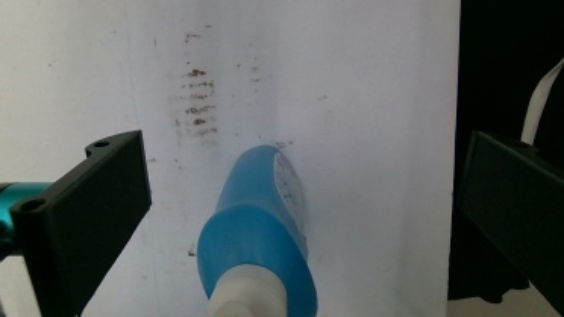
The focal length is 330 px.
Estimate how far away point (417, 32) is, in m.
0.298
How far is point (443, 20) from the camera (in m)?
0.296
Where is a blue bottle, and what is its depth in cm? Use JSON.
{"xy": [253, 251], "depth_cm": 14.9}
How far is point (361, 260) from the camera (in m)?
0.331
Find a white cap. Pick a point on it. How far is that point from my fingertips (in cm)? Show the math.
Where the fingertips would meet: at (302, 156), depth ≈ 11.4 cm
White cap: at (249, 296), depth ≈ 12.8 cm
Ahead = object depth - fingertip depth = 12.8 - 11.4 = 1.4 cm
Right of the fingertips ≈ -1.9 cm
Down from the fingertips ≈ 5.5 cm
Distance = sqrt(ahead^2 + right^2 + down^2) = sqrt(1.4^2 + (-1.9)^2 + 5.5^2) = 6.0 cm
